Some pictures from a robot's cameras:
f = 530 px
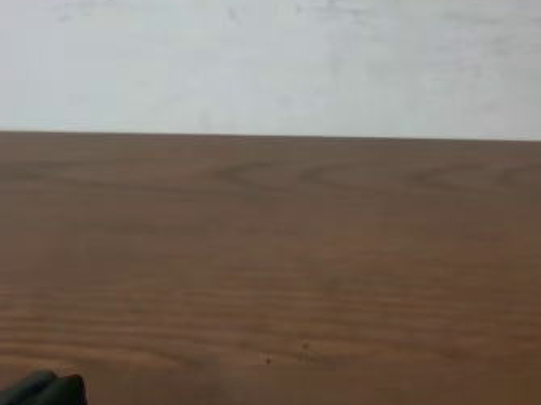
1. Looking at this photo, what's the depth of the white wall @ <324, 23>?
about 21.9 inches
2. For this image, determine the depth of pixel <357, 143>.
about 23.7 inches
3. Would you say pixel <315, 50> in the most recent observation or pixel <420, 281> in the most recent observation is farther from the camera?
pixel <315, 50> in the most recent observation
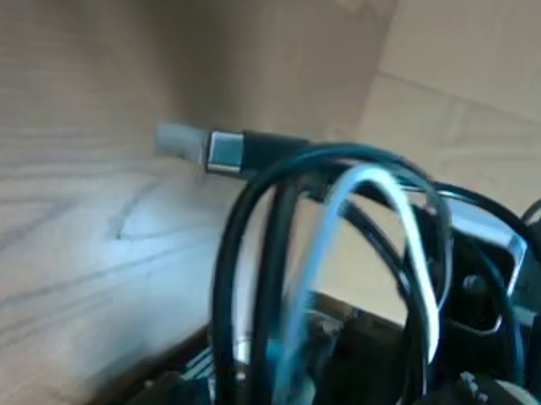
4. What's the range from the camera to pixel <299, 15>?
about 21.2 inches
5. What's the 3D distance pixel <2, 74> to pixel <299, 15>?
about 13.2 inches
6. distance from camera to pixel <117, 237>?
about 15.9 inches
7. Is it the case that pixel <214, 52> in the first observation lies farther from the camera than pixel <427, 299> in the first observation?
yes
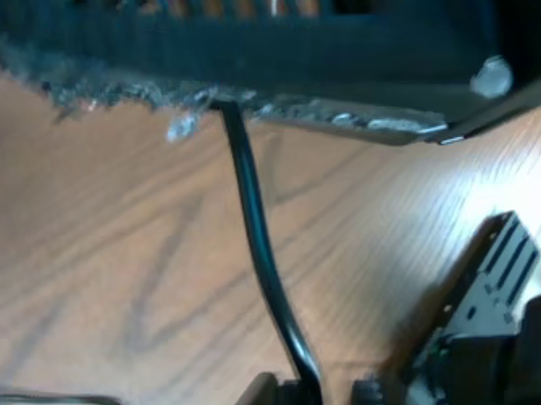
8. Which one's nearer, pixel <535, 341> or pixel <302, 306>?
pixel <535, 341>
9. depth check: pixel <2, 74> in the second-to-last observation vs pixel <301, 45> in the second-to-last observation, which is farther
pixel <301, 45> in the second-to-last observation
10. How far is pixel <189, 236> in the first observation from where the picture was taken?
about 17.1 inches
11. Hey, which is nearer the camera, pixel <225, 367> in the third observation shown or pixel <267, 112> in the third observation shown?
pixel <267, 112> in the third observation shown
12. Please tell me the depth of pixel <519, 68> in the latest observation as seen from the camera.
about 2.6 inches
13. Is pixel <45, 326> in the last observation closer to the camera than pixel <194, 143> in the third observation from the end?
yes
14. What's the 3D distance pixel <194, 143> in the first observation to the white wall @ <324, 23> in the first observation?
about 7.5 inches
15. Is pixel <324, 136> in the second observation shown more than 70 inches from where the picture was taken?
no
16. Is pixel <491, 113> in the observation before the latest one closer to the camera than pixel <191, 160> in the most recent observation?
no
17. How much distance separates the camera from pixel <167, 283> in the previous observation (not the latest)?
about 19.5 inches
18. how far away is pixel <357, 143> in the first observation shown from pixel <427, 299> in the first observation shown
about 10.8 inches
